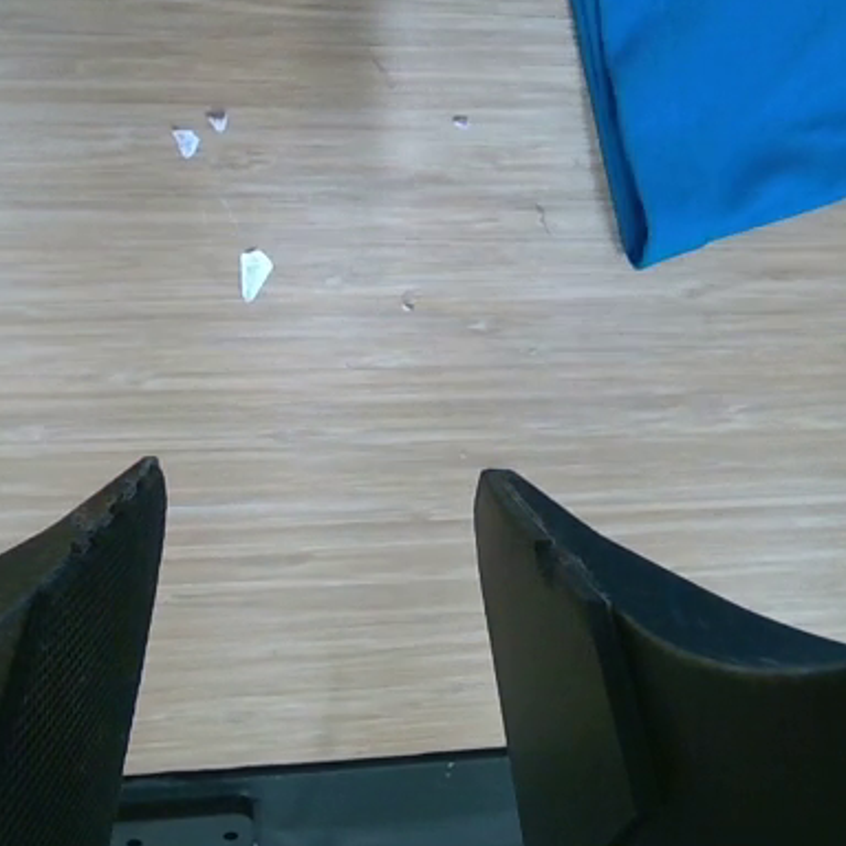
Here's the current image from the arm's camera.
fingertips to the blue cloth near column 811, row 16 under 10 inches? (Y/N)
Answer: Y
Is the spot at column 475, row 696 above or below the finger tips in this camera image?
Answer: below
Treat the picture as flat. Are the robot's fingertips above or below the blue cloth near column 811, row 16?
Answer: below
